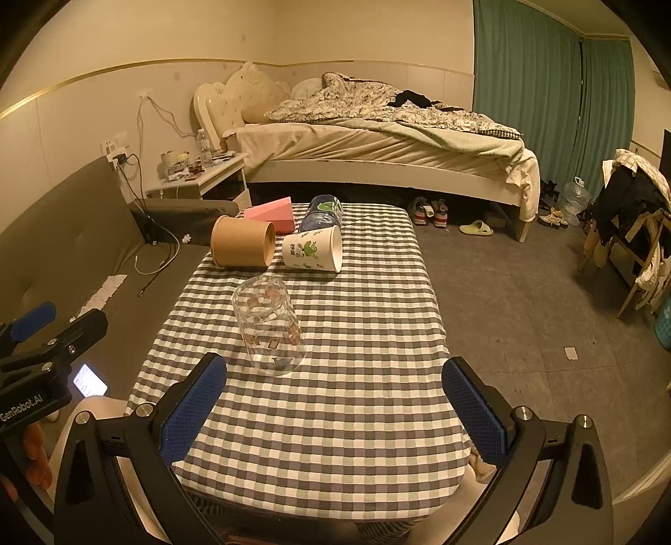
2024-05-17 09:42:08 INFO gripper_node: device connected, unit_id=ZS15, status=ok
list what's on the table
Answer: brown cup, white printed cup, clear cup, dark blue container, pink object, tablecloth
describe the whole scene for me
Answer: It's an indoor room with a cloth-covered table in front of the gripper and a few cups and other items on it. A sofa is on the left, and an unmade bed with shoes near it is at the back. Green curtains hang behind, and a chair piled with clothes is on the right.
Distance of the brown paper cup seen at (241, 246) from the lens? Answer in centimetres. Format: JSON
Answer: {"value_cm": 37.3}
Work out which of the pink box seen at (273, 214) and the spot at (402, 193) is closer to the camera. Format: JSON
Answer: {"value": "pink box seen at (273, 214)"}
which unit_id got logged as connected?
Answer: The logged unit_id is ZS15.
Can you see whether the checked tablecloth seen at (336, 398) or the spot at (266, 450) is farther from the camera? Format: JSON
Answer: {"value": "checked tablecloth seen at (336, 398)"}
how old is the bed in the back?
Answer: Can't tell the bed's age from a photo.
